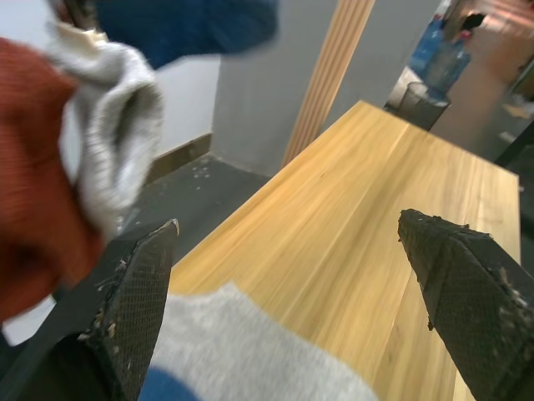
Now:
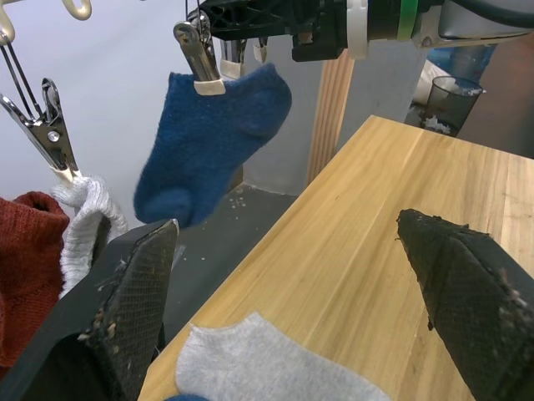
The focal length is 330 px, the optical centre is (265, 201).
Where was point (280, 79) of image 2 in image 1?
moved
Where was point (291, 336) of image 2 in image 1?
[268, 312]
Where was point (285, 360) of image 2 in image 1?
[260, 337]
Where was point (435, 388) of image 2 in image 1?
[410, 378]
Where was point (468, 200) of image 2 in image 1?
[447, 199]
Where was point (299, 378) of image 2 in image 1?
[274, 357]
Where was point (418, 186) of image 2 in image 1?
[401, 177]
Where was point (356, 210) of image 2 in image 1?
[341, 191]
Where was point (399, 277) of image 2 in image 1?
[380, 264]
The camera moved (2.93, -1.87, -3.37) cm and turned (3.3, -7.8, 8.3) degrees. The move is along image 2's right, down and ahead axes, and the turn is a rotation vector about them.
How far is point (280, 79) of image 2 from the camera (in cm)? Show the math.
Match in image 1: it moved, so can't triangulate
Depth ≈ 23.4 cm
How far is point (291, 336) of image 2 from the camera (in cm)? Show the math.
Match in image 1: (268, 312)
Lens distortion: small
Corrected for the turn = (268, 312) rotated by (-3.3, 7.8, -8.3) degrees = (332, 330)
Parallax in x = 332 − 291 = 41 px
Pixels from centre = 332 − 265 = 67 px
Depth = (focal length × move right − pixels from centre × move ahead) ÷ parallax = (330 × 2.93 − 67 × (-3.37)) ÷ 41 = (966.9 − (-225.79)) ÷ 41 = 1192.69 ÷ 41 = 29.1 cm
